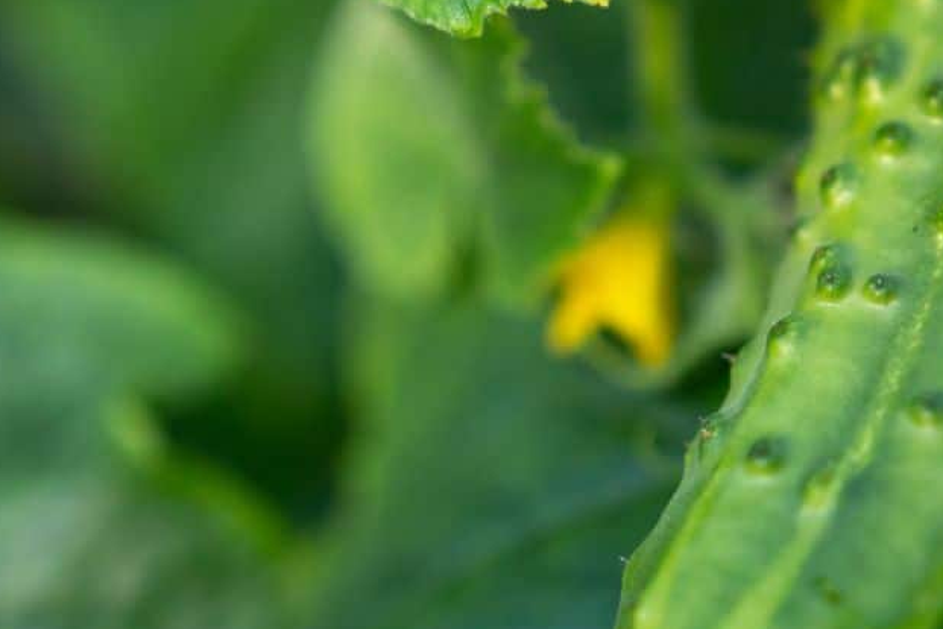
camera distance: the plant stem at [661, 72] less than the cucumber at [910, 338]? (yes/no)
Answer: No
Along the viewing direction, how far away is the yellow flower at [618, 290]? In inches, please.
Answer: Approx. 12.0in
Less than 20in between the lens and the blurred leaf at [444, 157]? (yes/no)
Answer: Yes
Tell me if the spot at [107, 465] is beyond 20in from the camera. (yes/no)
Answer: No
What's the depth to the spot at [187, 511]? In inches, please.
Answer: Approx. 14.3in
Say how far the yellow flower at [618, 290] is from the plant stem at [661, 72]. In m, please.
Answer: Approx. 0.025m
